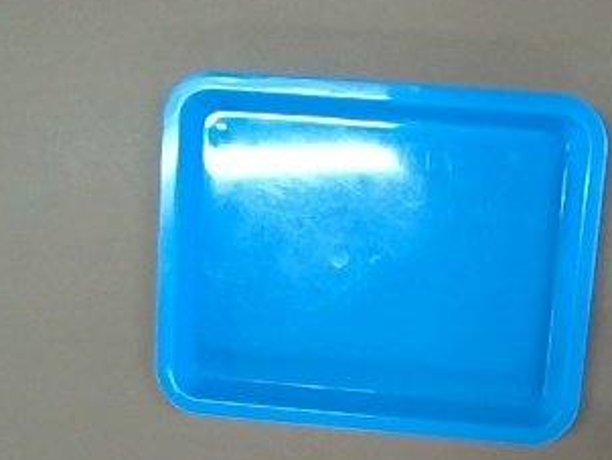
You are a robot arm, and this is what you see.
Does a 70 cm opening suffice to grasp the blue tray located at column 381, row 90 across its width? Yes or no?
Yes
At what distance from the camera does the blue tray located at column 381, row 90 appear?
Around 57.6 cm
